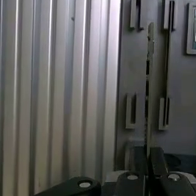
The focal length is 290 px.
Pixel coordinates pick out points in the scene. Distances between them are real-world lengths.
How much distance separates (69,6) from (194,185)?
10.95 inches

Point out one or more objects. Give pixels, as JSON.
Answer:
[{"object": "ram", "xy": [150, 83]}]

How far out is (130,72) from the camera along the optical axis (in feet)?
1.096

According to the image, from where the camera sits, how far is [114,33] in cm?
33.3

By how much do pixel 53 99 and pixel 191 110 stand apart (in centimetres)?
16.3

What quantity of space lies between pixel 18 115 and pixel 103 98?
104 mm

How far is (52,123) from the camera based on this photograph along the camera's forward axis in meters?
0.354

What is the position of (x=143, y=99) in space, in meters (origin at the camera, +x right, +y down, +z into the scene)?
(0.053, 0.001, 0.335)

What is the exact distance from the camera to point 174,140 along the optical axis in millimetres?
339

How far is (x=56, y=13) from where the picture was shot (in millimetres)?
336

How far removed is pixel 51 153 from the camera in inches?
14.17

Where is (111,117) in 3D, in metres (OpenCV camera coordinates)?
(0.017, 0.022, 0.348)

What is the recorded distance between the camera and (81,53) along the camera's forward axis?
340mm

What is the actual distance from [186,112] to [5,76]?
21.7cm

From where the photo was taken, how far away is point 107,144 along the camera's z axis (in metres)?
0.354

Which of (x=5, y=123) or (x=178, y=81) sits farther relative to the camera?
(x=5, y=123)

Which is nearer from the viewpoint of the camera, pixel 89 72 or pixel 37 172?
pixel 89 72

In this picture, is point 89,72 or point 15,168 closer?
point 89,72
